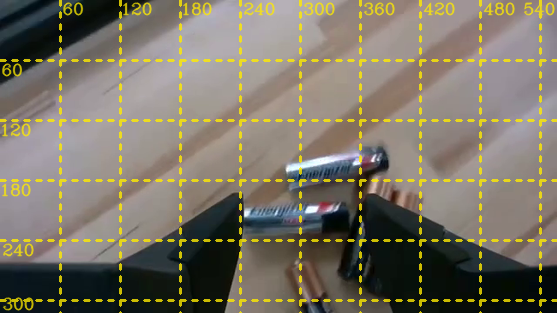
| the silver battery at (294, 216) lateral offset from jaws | Left 0.4 centimetres |
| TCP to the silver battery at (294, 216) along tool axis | 1.4 centimetres |
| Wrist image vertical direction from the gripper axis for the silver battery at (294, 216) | Down |
